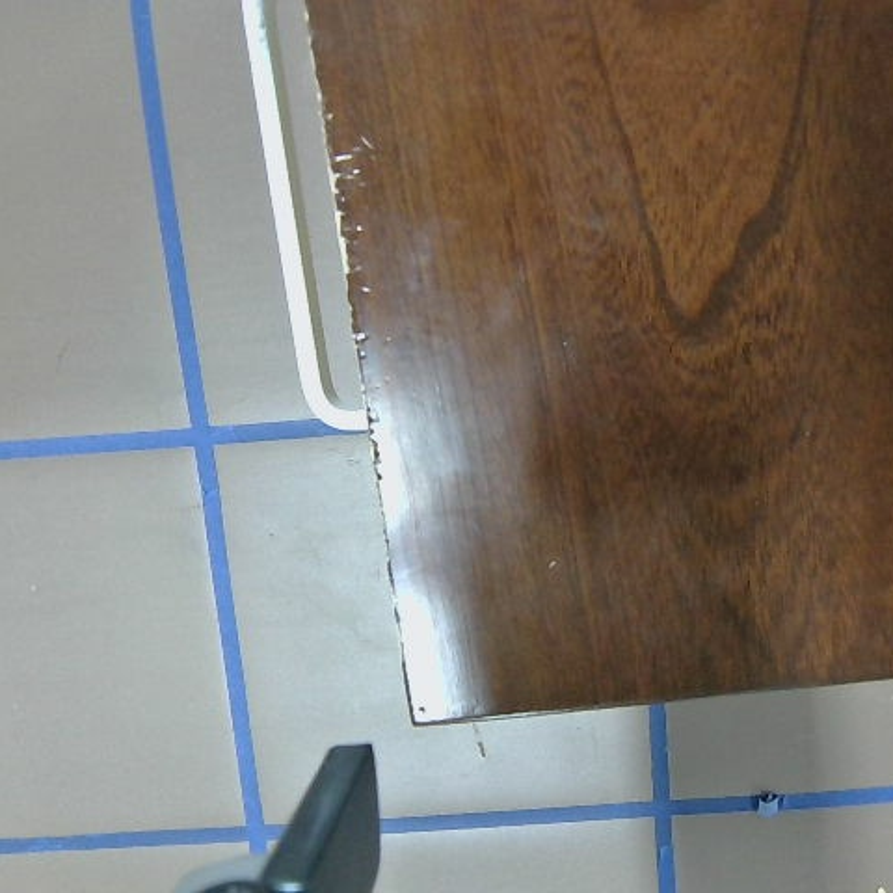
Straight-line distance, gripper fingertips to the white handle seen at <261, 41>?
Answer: About 26.6 cm from the white handle seen at <261, 41>.
